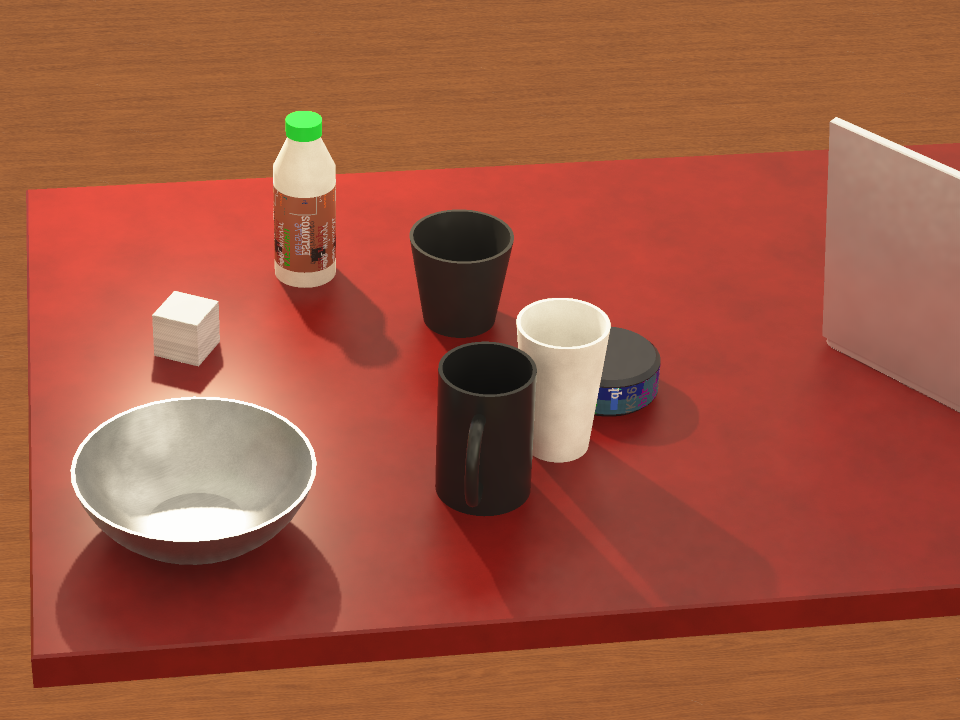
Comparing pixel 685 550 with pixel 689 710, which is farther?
pixel 689 710

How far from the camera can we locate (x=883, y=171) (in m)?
1.911

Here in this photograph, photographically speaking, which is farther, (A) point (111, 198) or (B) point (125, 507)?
(A) point (111, 198)

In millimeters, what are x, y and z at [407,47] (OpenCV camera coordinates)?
(-122, -527, 4211)

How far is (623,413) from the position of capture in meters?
1.965

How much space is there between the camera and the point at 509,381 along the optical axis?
1.867 meters

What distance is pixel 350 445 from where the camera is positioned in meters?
1.926

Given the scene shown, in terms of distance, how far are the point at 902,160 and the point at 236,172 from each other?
2.075 m

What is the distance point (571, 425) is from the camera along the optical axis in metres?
1.894

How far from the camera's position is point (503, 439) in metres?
1.821

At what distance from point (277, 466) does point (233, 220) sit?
0.405 metres

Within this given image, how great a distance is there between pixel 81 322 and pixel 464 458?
403mm

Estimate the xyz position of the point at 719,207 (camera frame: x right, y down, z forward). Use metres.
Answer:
(0.215, -0.137, 2.246)

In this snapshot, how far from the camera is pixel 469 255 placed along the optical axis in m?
2.085

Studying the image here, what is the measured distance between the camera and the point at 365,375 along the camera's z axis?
200.6 cm

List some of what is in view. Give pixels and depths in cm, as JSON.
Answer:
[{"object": "cube", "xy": [186, 328], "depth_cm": 199.3}]

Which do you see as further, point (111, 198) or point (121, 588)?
point (111, 198)

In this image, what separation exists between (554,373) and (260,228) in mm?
432
